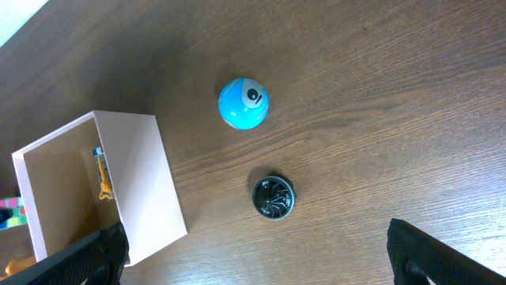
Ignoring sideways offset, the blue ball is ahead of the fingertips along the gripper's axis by 20.2 centimeters.
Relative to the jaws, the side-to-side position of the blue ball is 1.0 centimeters to the left.
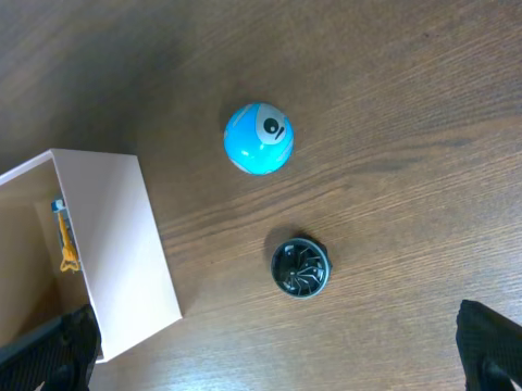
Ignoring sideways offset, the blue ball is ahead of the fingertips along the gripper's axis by 20.2 centimeters.
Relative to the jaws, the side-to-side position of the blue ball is 1.0 centimeters to the left.
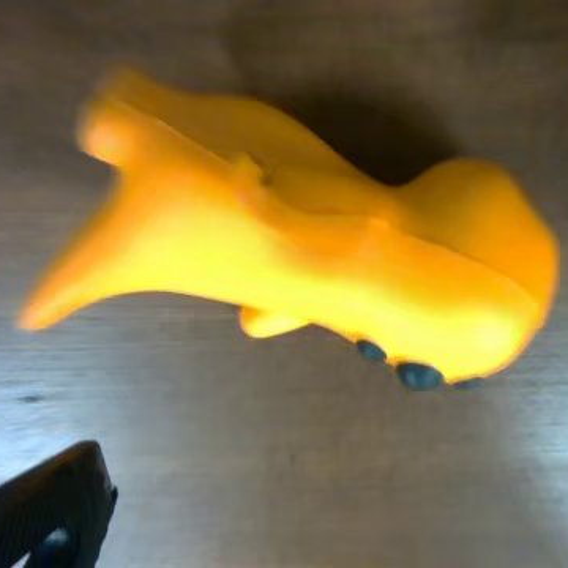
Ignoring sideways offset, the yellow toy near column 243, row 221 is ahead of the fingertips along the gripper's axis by 4.9 centimeters.
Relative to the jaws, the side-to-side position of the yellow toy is 2.8 centimeters to the left.
